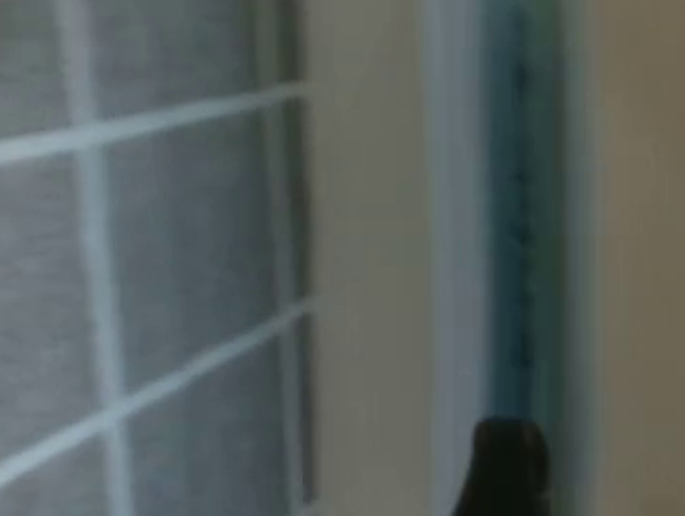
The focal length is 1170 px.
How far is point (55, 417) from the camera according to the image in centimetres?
16.1

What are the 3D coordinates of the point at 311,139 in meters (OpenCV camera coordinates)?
(-0.006, -0.022, 0.214)

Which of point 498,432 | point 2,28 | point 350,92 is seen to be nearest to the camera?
point 498,432

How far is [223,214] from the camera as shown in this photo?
192 mm

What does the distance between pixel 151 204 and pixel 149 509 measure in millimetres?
45

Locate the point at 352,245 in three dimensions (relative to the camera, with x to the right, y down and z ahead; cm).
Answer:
(0.2, -0.2, 21.4)

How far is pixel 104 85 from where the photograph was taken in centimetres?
16.6

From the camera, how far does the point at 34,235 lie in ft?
0.510

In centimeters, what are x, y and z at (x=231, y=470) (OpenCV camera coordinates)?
(-1.8, 3.5, 19.8)

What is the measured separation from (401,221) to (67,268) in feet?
0.219

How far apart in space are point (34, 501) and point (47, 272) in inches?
1.17

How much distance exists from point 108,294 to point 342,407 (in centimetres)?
6.6

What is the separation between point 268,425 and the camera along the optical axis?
207mm

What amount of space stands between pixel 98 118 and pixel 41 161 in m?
0.013

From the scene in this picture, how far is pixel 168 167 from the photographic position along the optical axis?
17.9 centimetres

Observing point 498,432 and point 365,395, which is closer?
point 498,432

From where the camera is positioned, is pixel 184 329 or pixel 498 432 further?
pixel 184 329

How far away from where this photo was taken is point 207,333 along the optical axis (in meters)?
0.190

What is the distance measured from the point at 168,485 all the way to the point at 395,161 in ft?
0.219

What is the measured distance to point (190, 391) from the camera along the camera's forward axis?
18.7cm

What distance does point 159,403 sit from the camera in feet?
0.591

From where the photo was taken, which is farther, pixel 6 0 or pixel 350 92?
pixel 350 92

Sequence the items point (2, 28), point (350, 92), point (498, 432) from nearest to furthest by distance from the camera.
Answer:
point (498, 432) → point (2, 28) → point (350, 92)
